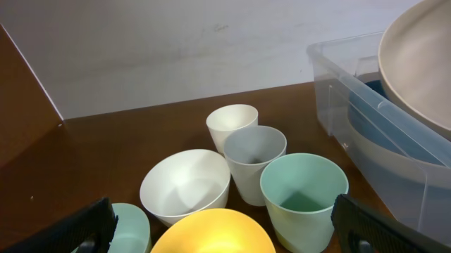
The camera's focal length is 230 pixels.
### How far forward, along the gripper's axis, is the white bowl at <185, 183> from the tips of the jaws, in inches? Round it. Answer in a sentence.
Looking down the gripper's axis, the fingertips are behind the white bowl at <185, 183> by 8 in.

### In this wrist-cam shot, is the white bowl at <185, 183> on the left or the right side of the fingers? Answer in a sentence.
The side of the gripper that the white bowl at <185, 183> is on is the left.

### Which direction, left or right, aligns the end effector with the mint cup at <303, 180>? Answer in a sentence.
Relative to my fingers, the mint cup at <303, 180> is on my right.

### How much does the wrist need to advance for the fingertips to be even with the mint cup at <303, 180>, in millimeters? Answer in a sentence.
The along-axis distance from the fingertips to the mint cup at <303, 180> works out to 132 mm.

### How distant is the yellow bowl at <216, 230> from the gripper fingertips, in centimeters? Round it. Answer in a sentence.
The yellow bowl at <216, 230> sits 17 cm from the gripper's fingertips.

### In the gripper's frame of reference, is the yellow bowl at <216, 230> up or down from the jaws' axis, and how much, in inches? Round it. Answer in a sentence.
The up/down offset of the yellow bowl at <216, 230> from the tool axis, in the gripper's frame, is 5 in down.

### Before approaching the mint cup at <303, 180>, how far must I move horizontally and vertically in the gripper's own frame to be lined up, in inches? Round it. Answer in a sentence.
The sideways and vertical offset from the gripper's axis to the mint cup at <303, 180> is 3 in right and 4 in down.

